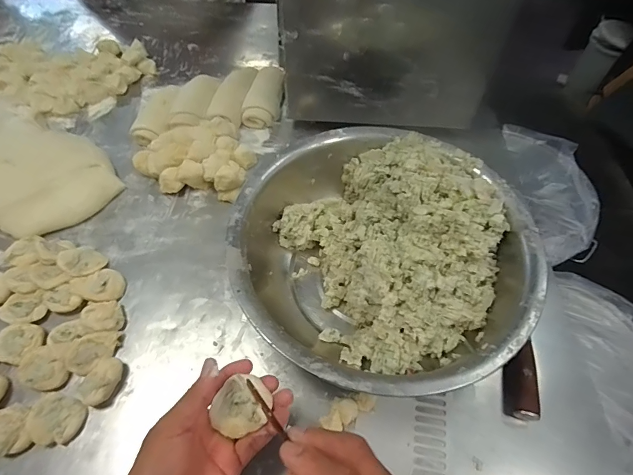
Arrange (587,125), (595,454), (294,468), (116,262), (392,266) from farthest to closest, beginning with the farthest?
(587,125) → (595,454) → (116,262) → (392,266) → (294,468)

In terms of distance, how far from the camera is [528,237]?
1.587 ft

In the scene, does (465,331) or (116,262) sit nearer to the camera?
(465,331)

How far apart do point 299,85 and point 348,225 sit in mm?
295

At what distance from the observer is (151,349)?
20.23 inches

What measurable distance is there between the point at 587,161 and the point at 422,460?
7.760 ft

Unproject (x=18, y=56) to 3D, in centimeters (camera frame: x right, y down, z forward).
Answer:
(-69.0, -41.8, 87.1)

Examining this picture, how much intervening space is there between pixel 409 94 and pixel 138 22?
0.788m

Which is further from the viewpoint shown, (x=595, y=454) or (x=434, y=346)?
(x=595, y=454)

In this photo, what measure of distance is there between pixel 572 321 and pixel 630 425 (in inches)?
9.28

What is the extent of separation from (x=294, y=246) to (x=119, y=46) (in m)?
0.700

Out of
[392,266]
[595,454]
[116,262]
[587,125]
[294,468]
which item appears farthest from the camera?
[587,125]

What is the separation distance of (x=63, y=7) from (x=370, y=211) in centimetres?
110.5

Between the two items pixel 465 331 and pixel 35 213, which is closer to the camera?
pixel 465 331

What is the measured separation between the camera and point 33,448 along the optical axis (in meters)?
0.445

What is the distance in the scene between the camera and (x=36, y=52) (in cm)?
88.8

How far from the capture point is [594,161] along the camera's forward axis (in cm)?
212.6

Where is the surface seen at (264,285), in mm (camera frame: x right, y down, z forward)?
(-77, 70, 552)

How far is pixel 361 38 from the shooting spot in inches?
23.40

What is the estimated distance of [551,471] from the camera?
873 millimetres

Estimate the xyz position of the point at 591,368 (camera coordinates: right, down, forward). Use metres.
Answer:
(0.643, 0.306, 0.881)

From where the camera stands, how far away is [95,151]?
2.294 feet

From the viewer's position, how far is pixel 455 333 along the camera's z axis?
48.7 cm
